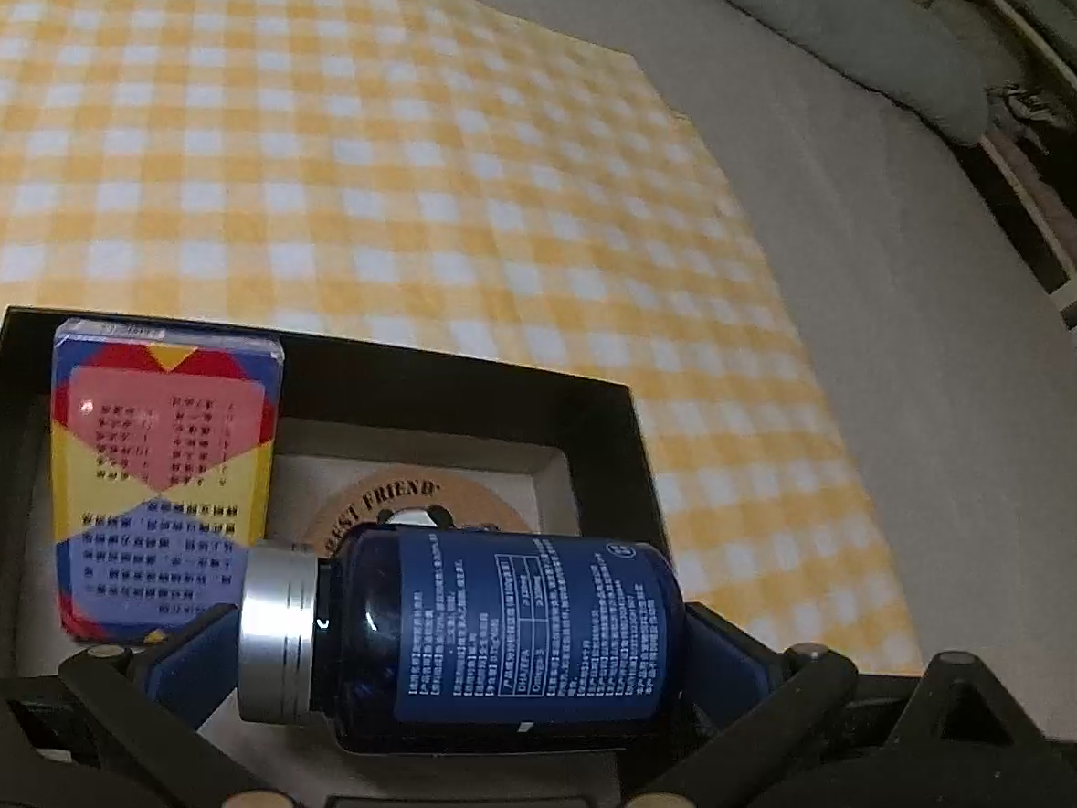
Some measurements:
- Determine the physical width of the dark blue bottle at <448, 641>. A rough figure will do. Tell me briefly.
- To fit around the dark blue bottle at <448, 641>, the fingers should spread 4 centimeters.
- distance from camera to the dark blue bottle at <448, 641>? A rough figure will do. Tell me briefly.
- The dark blue bottle at <448, 641> sits 12 centimeters from the camera.
